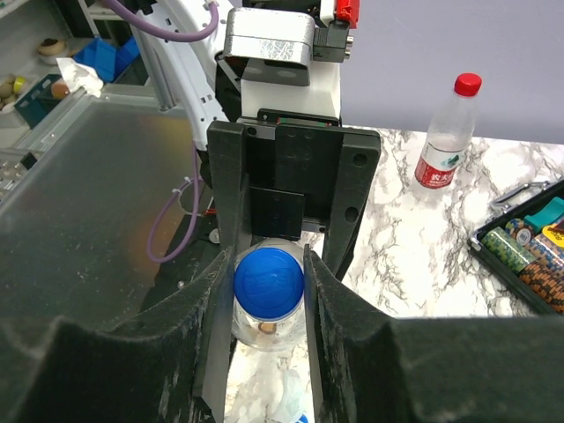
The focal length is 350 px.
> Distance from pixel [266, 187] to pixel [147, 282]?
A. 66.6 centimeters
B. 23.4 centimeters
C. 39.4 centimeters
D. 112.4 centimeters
C
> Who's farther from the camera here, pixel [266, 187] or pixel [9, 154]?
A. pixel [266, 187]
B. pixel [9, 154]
B
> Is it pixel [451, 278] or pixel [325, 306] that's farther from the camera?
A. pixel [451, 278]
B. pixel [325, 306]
A
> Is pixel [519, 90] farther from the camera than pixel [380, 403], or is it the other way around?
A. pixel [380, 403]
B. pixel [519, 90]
B
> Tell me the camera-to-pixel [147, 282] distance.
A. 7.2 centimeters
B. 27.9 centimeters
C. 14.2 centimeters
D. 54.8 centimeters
D
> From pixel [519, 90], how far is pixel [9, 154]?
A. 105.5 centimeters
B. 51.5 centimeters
A
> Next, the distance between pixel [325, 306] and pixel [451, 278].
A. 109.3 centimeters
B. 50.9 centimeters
B
